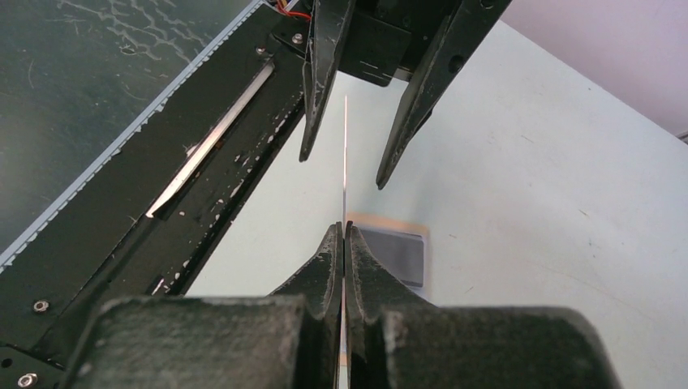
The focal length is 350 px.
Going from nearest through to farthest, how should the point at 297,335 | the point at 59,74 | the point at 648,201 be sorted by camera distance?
the point at 297,335, the point at 59,74, the point at 648,201

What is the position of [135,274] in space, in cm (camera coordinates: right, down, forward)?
(-19.1, 7.2, 31.2)

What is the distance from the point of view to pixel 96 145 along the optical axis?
34.1 centimetres

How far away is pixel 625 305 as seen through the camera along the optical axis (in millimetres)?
491

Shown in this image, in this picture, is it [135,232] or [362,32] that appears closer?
[362,32]

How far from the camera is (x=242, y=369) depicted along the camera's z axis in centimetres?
3.0

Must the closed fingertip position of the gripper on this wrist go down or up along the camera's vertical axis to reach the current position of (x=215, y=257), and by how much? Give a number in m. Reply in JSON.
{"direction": "down", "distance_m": 0.045}

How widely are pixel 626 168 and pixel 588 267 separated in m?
0.24

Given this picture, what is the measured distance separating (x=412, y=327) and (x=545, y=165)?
1.978ft

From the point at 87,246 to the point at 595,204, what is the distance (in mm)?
673

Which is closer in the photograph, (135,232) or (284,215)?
(135,232)

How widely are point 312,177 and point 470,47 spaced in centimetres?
25.8

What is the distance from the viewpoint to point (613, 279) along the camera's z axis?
503 mm

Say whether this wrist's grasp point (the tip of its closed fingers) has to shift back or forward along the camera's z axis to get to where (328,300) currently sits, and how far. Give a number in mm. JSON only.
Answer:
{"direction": "back", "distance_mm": 74}

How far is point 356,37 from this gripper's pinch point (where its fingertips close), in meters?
0.13

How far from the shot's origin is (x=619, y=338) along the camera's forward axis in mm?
465

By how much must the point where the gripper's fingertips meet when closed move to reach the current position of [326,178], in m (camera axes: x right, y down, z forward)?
(-0.023, -0.036, 0.265)

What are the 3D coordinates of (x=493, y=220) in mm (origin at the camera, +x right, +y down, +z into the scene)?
(198, 35, 471)

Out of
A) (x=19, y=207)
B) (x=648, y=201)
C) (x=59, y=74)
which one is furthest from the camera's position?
(x=648, y=201)

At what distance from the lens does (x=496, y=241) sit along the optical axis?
46.0 cm

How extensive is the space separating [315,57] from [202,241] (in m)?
0.23

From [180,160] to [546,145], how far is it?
54.1 cm

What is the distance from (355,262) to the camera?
0.336 ft

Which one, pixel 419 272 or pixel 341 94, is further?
pixel 341 94

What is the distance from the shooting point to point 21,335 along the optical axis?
270 mm

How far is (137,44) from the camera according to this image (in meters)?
0.40

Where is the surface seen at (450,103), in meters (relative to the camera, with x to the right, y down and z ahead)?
(0.158, -0.139, 0.533)
